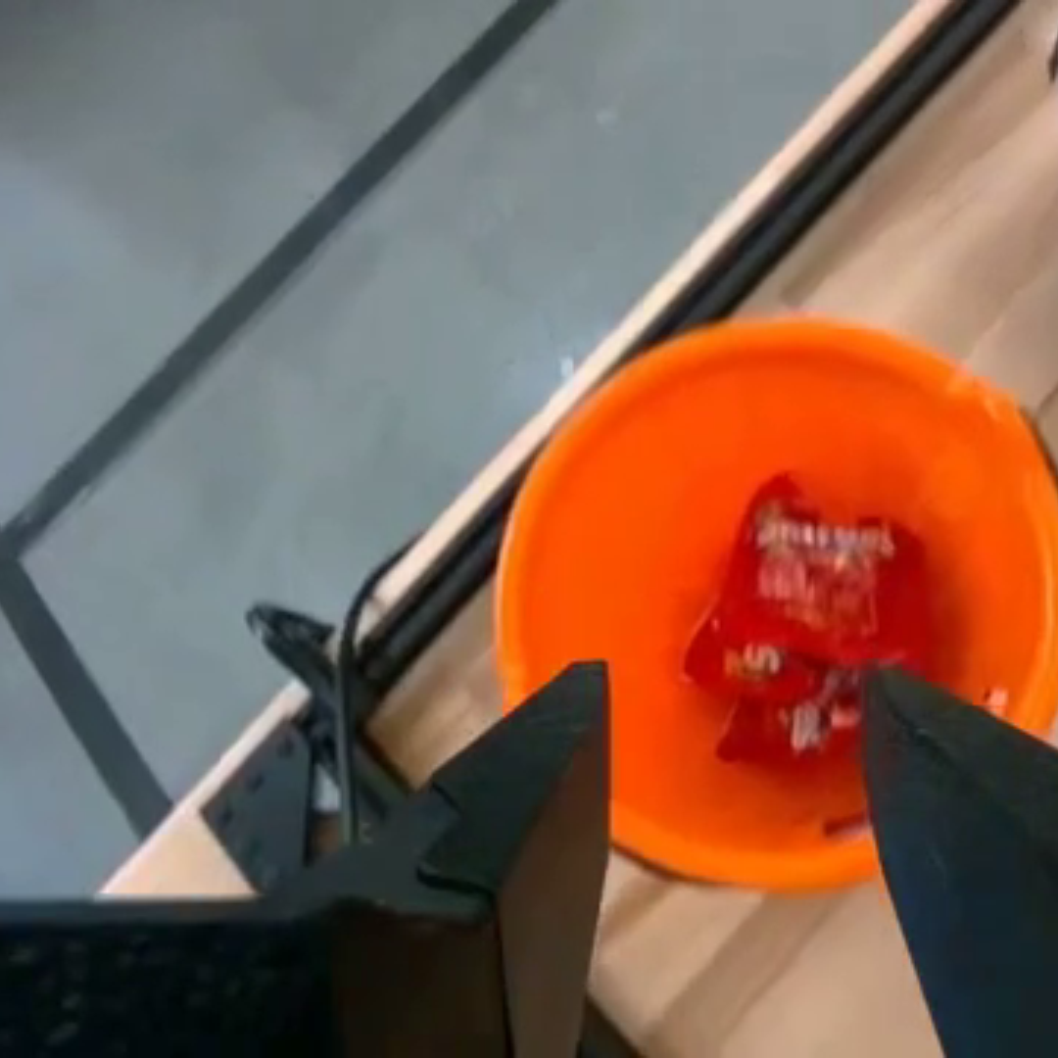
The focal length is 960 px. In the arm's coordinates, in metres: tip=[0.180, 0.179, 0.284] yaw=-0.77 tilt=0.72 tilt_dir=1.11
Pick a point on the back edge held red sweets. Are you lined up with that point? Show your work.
Back edge held red sweets: at (806, 615)
Where the gripper would land, going straight down: (873, 818)
Error right in the image ≈ -0.017 m
Error up in the image ≈ 0.072 m
Image right, in the arm's axes = (cos(yaw), sin(yaw)) = (cos(-0.77), sin(-0.77)) = (0.718, -0.696)
Image up, in the arm's axes = (-sin(yaw), cos(yaw)) = (0.696, 0.718)
Move = error right × image right + error up × image up = -0.017 × (0.718, -0.696) + 0.072 × (0.696, 0.718) = (0.038, 0.064) m
New position = tip + move = (0.180, 0.179) + (0.038, 0.064) = (0.218, 0.243) m
Length of the move = √(0.038² + 0.064²) = 0.074 m
Lined up (within 0.02 m)? 0.074 ≥ 0.02, so no
